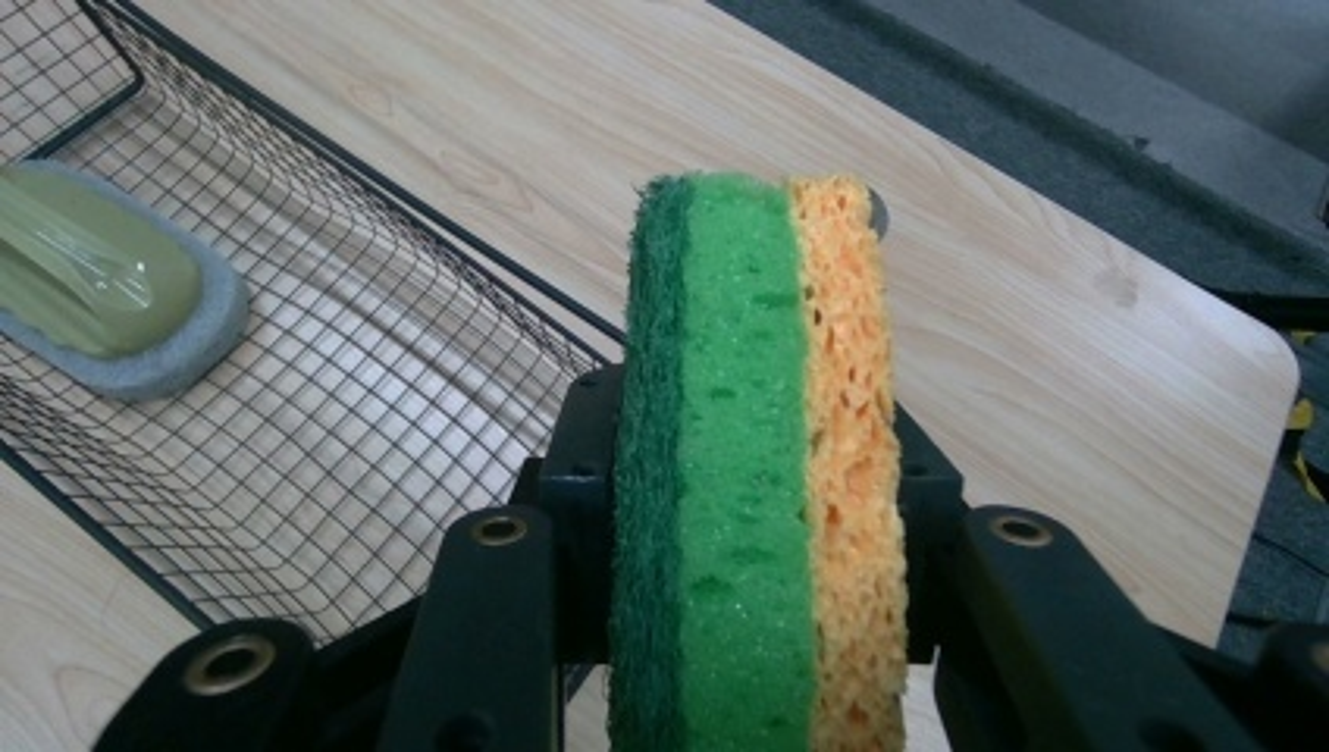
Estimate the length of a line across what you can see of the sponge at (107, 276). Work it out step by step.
Real span ~ 7.7 cm
Edge pixels: (51, 365), (149, 212)
Span in the image = sqrt((149 - 51)**2 + (365 - 212)**2) = 182 px
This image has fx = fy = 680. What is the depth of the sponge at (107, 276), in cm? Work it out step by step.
Distance = focal length * real span / span in the image = 680 * 7.7 / 182 = 28.8 cm
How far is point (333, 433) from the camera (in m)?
0.303
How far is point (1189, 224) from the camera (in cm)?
118.8
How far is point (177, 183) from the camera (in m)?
0.343
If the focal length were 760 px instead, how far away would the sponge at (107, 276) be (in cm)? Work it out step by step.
Distance = focal length * real span / span in the image = 760 * 7.7 / 182 = 32.2 cm
